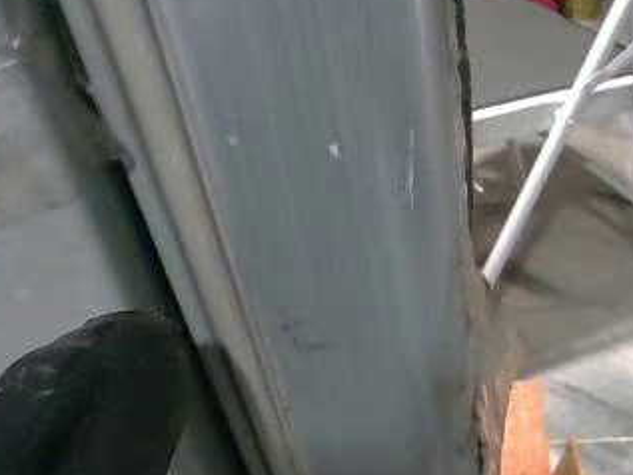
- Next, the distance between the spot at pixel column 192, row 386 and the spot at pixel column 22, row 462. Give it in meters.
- 0.034 meters
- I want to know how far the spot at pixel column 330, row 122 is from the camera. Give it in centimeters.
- 8.5 centimeters
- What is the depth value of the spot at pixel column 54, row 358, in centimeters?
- 7.9 centimeters
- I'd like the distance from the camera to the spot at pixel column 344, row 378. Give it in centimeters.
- 10.3 centimeters
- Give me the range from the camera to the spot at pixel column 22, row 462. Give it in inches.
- 2.9 inches
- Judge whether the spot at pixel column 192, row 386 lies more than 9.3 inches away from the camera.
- nope
